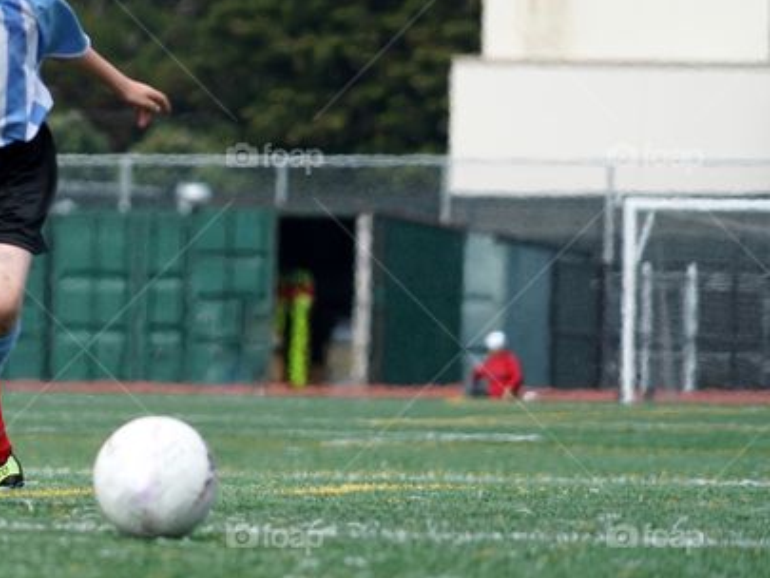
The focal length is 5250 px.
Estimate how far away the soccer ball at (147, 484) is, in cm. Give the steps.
Edge pixels: (91, 477), (216, 477)
Physical size ≈ 27.8 cm
Size in the image = 216 − 91 = 125 px
Depth = focal length × physical size ÷ size in the image = 5250 × 27.8 ÷ 125 = 1167.6 cm
